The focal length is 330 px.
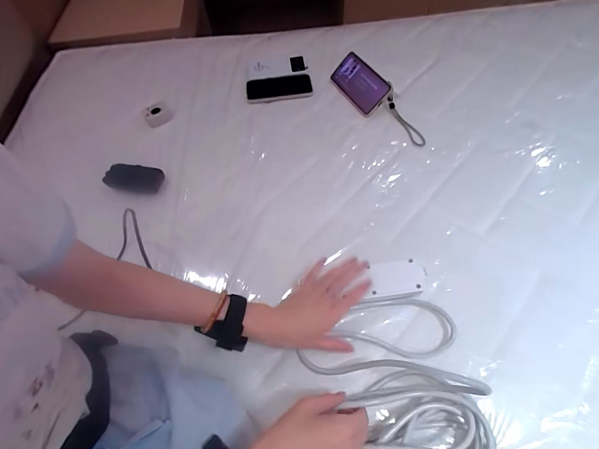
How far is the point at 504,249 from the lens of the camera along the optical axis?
0.524 meters

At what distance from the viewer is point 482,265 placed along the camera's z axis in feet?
1.688

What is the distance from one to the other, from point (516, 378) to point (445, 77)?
0.624 metres

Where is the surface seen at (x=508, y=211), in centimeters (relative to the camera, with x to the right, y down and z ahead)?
(35.2, -2.2, 55.4)

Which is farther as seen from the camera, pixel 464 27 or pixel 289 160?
pixel 464 27

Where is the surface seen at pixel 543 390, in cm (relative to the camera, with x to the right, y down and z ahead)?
(31.0, 21.1, 41.6)

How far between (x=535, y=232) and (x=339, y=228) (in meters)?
0.316

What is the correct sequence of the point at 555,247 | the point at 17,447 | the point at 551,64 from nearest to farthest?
the point at 17,447 < the point at 555,247 < the point at 551,64

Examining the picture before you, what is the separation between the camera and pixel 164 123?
741 mm

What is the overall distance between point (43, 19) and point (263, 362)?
4.279 ft

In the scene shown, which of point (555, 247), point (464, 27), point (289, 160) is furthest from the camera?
point (464, 27)

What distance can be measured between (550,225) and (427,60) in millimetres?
483

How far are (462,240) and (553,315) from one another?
0.515 feet

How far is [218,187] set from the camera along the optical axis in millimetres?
654

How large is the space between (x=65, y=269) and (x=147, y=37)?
3.311 feet

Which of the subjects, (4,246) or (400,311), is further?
(400,311)

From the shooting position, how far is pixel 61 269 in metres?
0.329

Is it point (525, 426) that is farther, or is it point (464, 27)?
point (464, 27)

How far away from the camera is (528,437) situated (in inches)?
15.43

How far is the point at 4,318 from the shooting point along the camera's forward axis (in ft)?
0.693

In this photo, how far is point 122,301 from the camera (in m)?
0.361

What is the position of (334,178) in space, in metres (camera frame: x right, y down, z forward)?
(0.065, -0.087, 0.620)

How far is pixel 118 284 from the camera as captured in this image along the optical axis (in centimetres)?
35.7
